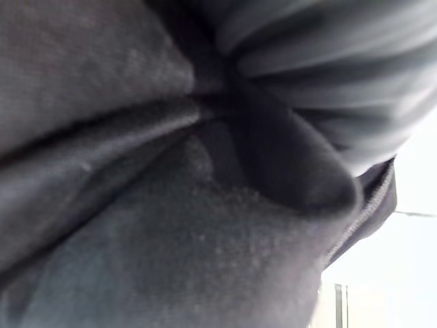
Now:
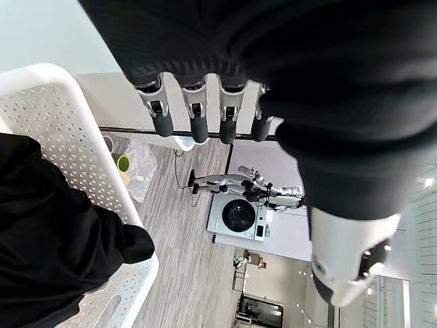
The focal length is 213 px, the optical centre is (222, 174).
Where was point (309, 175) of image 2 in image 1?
on the gripper
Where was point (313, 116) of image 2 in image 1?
on the gripper
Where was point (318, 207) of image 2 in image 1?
on the gripper
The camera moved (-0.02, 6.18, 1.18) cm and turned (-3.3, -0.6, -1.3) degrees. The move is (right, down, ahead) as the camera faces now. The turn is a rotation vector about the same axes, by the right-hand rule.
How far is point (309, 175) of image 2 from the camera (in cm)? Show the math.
Same point in image 1: it moves with the camera, so can't triangulate
Depth ~ 8.3 cm
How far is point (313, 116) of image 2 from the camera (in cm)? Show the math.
Same point in image 1: it moves with the camera, so can't triangulate
Depth ~ 6.5 cm
